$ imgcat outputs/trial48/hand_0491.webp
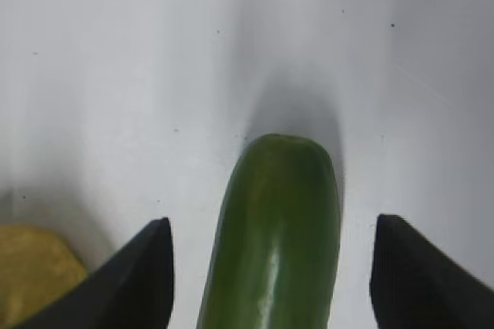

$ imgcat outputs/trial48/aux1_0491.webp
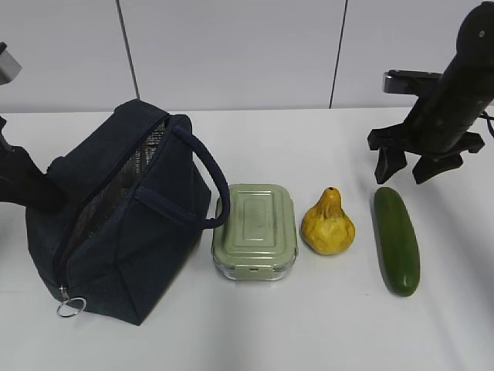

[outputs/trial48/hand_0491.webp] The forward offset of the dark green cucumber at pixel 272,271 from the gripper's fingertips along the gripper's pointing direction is 0.9 inches.
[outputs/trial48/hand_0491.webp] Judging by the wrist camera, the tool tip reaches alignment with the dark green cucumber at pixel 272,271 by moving down.
